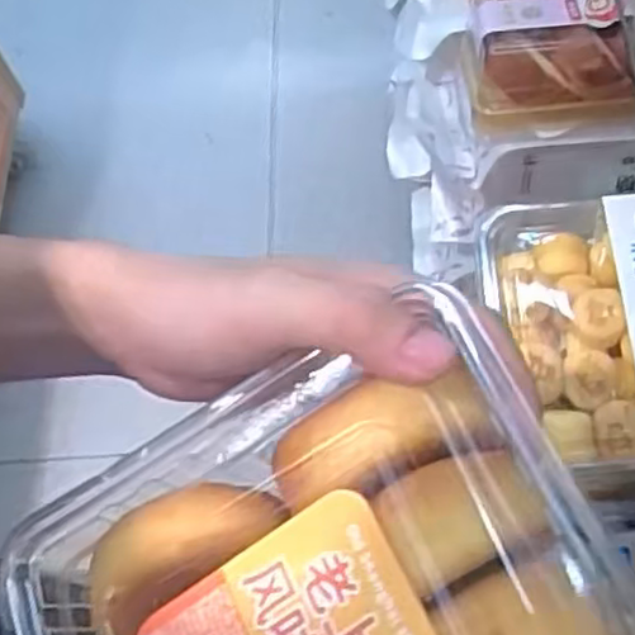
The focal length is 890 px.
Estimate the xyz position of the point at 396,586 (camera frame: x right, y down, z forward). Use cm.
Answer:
(1.9, 6.3, 21.5)

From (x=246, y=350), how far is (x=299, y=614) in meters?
0.07

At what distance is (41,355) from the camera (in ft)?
1.00

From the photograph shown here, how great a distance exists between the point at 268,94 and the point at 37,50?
1.430 feet

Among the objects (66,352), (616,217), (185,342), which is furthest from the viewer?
(616,217)

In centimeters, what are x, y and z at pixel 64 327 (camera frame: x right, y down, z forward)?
(-7.8, 0.2, 28.8)

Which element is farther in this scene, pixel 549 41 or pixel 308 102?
pixel 308 102

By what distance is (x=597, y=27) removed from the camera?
0.60 m

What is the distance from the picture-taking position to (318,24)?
162.2cm

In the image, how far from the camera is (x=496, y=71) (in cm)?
60.2

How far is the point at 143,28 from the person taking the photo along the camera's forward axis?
5.619 ft

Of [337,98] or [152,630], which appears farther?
[337,98]

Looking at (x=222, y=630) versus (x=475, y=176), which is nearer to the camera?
(x=222, y=630)

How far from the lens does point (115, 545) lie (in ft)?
0.84

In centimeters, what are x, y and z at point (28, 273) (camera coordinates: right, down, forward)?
(-8.9, -1.4, 28.8)

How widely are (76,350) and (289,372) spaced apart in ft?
0.29

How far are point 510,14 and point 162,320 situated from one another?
17.36 inches

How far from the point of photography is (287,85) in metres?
1.64

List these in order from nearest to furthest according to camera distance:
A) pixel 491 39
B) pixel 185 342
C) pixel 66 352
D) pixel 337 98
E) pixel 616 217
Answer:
pixel 185 342 → pixel 66 352 → pixel 616 217 → pixel 491 39 → pixel 337 98

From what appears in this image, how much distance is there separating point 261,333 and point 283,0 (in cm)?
151.8

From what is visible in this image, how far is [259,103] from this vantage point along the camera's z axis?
5.445 ft

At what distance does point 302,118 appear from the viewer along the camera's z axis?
165.5 centimetres

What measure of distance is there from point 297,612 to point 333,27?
5.009 ft
